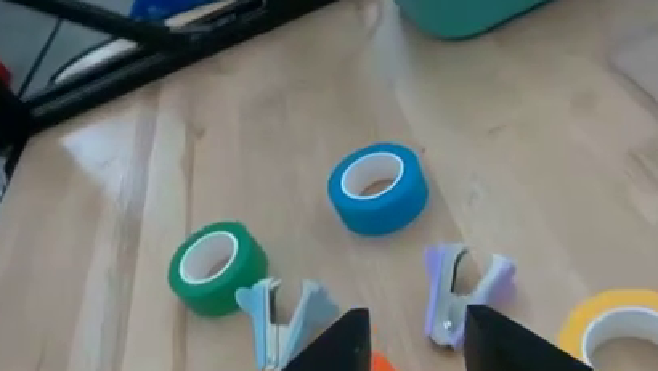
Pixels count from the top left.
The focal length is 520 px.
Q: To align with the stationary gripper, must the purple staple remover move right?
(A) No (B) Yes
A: (A)
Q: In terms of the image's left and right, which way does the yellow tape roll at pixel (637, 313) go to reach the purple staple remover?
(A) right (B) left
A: (B)
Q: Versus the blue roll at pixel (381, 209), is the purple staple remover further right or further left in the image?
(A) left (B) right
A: (B)
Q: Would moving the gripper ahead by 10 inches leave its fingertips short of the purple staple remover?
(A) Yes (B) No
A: (B)
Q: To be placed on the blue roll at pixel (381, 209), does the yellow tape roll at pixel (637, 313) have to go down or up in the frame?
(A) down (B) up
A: (B)
